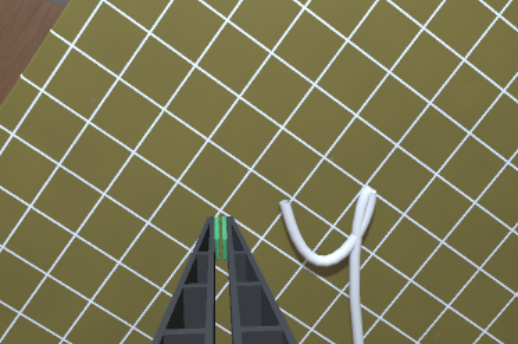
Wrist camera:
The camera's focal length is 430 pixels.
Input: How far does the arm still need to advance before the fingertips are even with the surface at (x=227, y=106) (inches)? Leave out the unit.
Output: 3.5
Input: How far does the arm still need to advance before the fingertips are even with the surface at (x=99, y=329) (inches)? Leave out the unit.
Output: 3.5
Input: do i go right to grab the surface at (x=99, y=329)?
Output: No.
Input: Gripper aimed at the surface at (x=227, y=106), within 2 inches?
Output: Yes.
